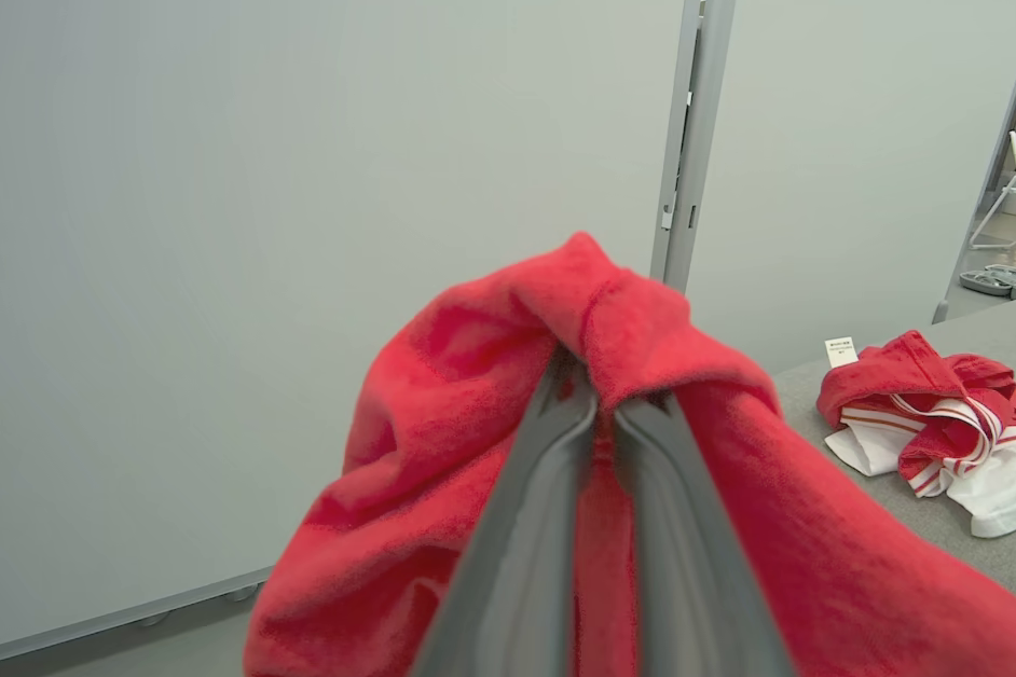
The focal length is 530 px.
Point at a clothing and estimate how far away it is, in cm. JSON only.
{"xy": [938, 417], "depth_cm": 45.6}
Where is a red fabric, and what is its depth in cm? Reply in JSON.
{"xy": [901, 369], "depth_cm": 47.8}
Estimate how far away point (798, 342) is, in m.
1.096
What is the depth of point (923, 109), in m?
1.009
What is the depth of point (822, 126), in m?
0.891
